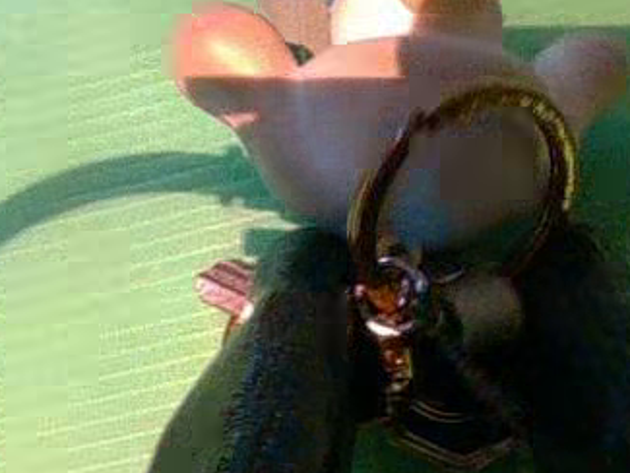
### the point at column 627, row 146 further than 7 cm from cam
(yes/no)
Yes

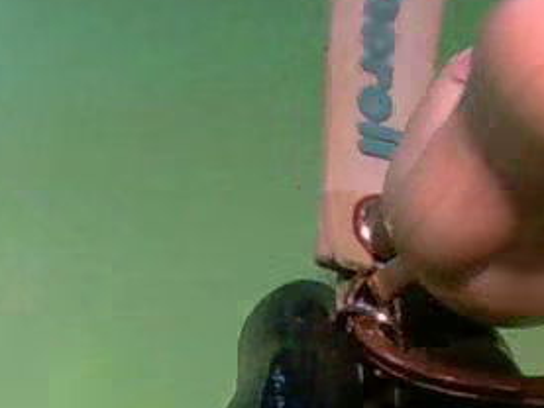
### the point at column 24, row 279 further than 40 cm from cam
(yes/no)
No

